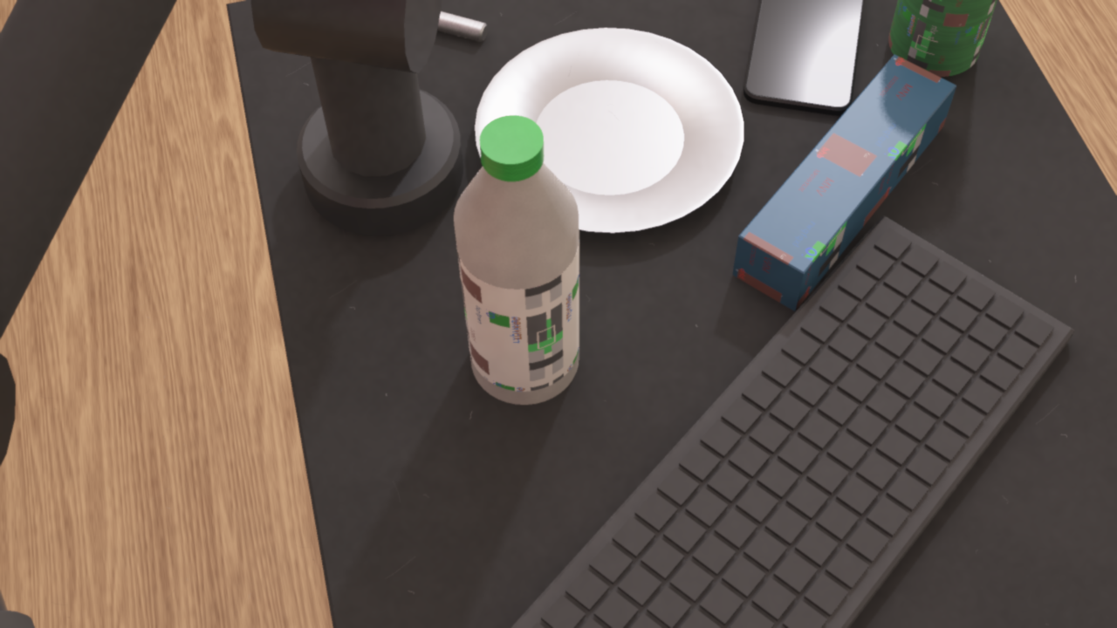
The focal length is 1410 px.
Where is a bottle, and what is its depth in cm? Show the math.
Location: (519, 267)
Edges: (459, 261), (579, 257)
Span in pixels = sqrt((579 - 459)**2 + (261 - 257)**2) = 120 px
Real span ~ 6.0 cm
Depth = focal length * real span / span in pixels = 1410 * 6.0 / 120 = 70.5 cm
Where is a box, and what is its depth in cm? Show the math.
Location: (842, 182)
Edges: (810, 152), (878, 207)
Span in pixels = sqrt((878 - 810)**2 + (207 - 152)**2) = 87 px
Real span ~ 5.4 cm
Depth = focal length * real span / span in pixels = 1410 * 5.4 / 87 = 87.5 cm
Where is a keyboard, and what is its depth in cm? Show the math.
Location: (818, 453)
Edges: (712, 406), (893, 569)
Span in pixels = sqrt((893 - 712)**2 + (569 - 406)**2) = 244 px
Real span ~ 13.1 cm
Depth = focal length * real span / span in pixels = 1410 * 13.1 / 244 = 75.7 cm
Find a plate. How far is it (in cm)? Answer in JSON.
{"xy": [623, 123], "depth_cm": 90.8}
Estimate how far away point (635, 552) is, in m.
0.73
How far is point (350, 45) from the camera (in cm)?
73.9
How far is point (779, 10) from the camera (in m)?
0.96
